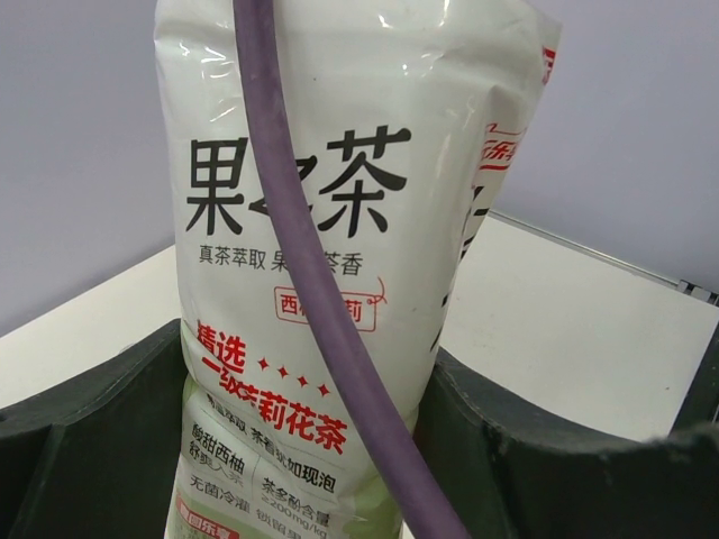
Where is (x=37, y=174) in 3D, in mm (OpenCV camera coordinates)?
(-400, -118, 567)

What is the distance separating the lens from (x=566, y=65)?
0.758 m

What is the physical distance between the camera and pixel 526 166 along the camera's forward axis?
87.5 centimetres

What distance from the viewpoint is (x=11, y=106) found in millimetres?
514

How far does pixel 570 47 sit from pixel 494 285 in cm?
36.6

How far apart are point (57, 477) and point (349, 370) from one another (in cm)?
4.6

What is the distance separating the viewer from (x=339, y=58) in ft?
0.268

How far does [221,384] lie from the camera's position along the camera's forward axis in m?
0.103

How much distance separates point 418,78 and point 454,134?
0.011 meters

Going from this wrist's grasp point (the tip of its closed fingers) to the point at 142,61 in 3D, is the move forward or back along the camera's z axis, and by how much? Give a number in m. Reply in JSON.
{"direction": "forward", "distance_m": 0.469}

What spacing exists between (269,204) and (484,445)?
5.2 centimetres

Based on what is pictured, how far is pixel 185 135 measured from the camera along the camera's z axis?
0.093m

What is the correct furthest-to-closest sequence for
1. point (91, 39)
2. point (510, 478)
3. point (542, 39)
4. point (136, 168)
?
point (136, 168) → point (91, 39) → point (542, 39) → point (510, 478)

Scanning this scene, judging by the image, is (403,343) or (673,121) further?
(673,121)

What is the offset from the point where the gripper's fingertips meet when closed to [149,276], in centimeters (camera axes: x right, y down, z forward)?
(-30.1, -0.8, 56.7)

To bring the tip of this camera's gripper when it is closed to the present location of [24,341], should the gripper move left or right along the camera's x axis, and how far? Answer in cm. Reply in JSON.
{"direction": "left", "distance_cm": 42.7}

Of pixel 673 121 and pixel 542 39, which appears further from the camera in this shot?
pixel 673 121

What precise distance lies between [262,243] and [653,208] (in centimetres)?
83.2

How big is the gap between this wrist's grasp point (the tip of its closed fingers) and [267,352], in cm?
5.1

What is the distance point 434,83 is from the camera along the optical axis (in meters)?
0.079

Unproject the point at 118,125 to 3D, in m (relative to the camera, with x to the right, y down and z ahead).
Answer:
(-0.325, -0.195, 0.627)

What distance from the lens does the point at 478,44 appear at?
3.12 inches

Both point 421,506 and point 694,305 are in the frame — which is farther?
point 694,305

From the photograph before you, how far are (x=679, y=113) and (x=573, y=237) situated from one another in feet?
0.810

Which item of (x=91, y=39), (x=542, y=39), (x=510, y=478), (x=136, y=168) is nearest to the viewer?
(x=510, y=478)

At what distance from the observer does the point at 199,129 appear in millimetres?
92

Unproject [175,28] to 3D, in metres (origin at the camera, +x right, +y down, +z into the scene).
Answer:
(-0.036, -0.047, 0.091)
